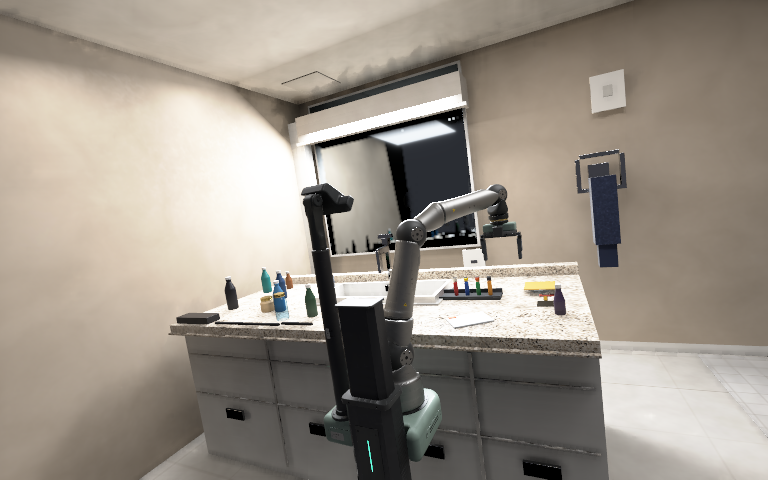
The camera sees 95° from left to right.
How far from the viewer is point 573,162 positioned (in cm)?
290.9

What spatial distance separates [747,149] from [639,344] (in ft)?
5.281

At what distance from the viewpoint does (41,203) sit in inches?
74.29

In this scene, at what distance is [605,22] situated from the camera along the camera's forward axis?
2.684m

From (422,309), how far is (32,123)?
2283 mm

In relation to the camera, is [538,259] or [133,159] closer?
[133,159]

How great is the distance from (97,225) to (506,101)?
3121mm

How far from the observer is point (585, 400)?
1.325 metres

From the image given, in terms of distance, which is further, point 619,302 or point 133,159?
point 619,302

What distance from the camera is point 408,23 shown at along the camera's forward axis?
2.477 metres

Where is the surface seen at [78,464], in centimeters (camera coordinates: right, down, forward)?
(-167.2, 122.8, 193.8)

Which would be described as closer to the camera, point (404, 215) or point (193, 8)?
point (193, 8)

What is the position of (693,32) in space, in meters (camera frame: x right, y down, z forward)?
(2.172, -1.456, 2.486)

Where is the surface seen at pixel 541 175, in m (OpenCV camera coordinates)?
(1.345, -0.551, 3.023)

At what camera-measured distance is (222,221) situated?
114.60 inches

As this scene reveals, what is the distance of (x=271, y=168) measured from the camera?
11.407ft

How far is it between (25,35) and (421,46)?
247.5 cm

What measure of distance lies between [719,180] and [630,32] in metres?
1.259

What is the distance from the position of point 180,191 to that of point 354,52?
5.612ft

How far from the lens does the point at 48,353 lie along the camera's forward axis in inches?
73.34

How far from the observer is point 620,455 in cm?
186.8

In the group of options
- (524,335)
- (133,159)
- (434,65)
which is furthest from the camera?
(434,65)

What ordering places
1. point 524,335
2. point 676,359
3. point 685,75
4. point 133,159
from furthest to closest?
1. point 676,359
2. point 685,75
3. point 133,159
4. point 524,335
